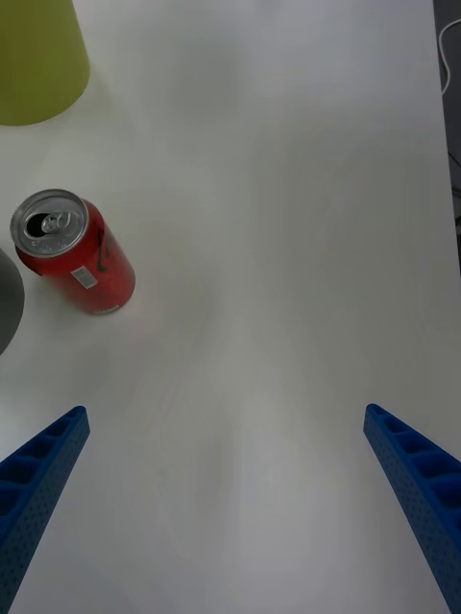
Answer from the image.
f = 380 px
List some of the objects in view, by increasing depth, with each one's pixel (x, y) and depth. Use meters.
- red soda can: [60, 236]; 0.259 m
- yellow-green cup: [44, 69]; 0.398 m

